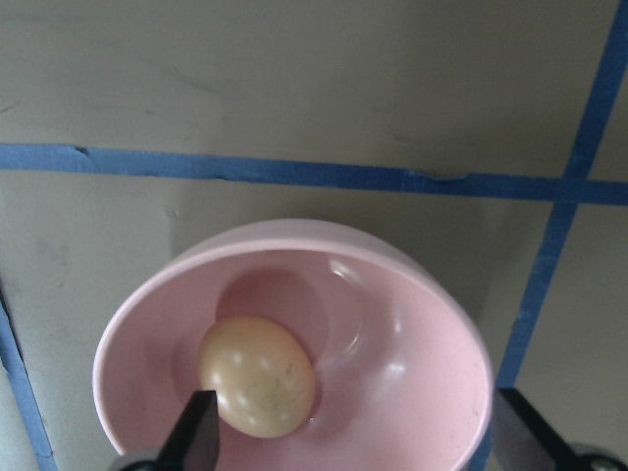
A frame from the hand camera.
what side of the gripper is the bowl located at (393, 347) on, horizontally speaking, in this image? right
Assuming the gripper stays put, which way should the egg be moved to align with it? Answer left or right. right
